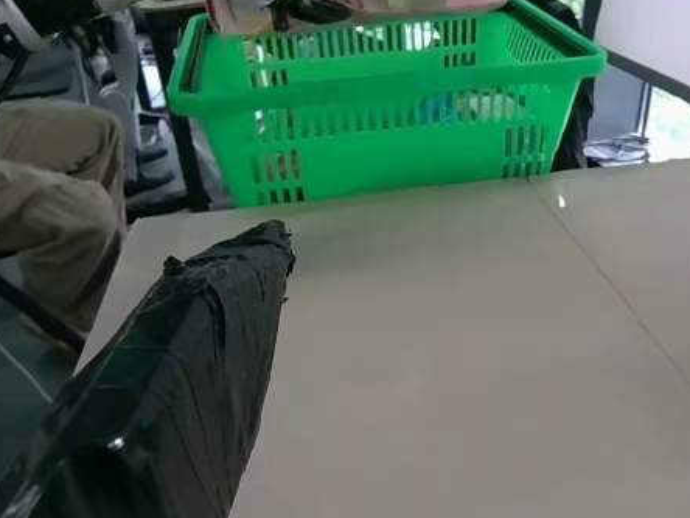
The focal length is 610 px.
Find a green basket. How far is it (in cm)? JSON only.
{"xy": [274, 120], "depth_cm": 55.4}
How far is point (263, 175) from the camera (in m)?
0.583
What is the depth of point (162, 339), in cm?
6.4
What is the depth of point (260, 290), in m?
0.088
